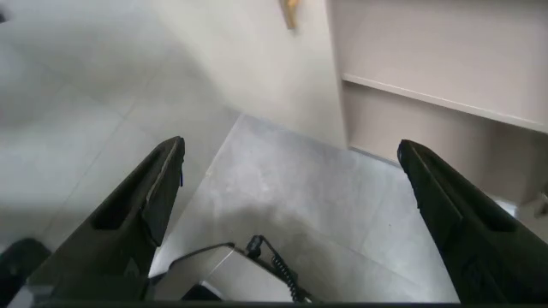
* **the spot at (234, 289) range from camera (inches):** 22.6
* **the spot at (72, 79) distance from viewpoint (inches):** 19.2
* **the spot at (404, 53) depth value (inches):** 18.4
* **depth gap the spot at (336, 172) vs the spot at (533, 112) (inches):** 18.2
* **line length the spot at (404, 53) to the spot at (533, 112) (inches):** 7.7
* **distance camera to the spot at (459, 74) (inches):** 16.7
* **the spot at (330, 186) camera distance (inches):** 32.4
